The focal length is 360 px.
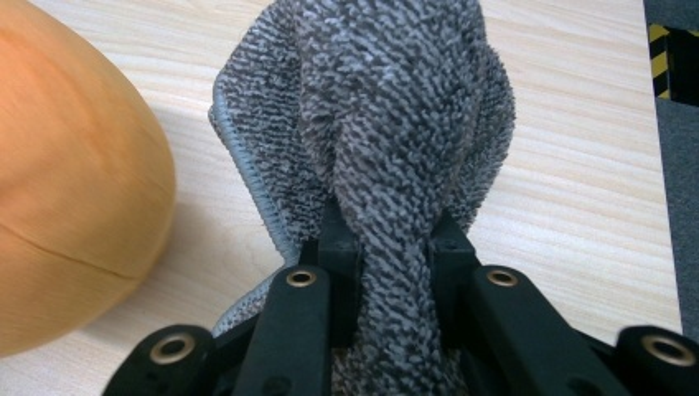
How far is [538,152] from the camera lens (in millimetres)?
216

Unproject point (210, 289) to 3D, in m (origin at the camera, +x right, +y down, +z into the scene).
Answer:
(-0.069, 0.046, 0.178)

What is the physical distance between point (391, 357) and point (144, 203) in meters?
0.11

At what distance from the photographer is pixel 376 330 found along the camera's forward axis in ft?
0.24

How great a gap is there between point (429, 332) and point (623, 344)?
1.27 inches

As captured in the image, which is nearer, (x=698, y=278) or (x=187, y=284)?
(x=187, y=284)

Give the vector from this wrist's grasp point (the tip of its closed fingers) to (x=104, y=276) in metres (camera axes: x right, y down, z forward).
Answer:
(-0.099, 0.022, 0.019)

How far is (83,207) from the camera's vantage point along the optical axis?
0.381 ft

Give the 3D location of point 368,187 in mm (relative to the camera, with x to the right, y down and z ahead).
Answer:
(4, -2, 79)

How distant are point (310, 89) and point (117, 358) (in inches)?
6.35

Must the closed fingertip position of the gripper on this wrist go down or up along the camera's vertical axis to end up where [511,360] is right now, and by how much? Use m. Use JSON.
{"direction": "down", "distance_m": 0.017}

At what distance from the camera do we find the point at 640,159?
0.21 m

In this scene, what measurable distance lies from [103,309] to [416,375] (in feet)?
0.44

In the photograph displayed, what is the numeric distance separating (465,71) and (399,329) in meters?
0.06

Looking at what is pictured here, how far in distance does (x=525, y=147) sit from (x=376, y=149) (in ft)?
0.57

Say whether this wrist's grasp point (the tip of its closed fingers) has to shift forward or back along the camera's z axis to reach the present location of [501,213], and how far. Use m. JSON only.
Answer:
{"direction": "forward", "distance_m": 0.085}

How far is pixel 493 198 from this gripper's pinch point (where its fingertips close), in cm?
11.5

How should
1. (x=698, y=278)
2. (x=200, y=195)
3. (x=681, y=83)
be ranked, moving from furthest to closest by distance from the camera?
(x=681, y=83), (x=698, y=278), (x=200, y=195)

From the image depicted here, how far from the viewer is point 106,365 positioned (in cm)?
16.2

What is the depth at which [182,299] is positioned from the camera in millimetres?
176

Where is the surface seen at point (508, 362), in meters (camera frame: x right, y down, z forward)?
(0.024, 0.024, 0.053)

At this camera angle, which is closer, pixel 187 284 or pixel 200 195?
pixel 187 284

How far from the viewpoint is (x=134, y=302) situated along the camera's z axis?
175 mm

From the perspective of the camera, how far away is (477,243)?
0.620 ft

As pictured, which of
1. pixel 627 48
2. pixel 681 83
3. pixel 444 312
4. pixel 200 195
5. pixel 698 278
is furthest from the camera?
pixel 681 83

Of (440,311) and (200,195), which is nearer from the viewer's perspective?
(440,311)

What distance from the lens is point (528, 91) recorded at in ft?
0.79
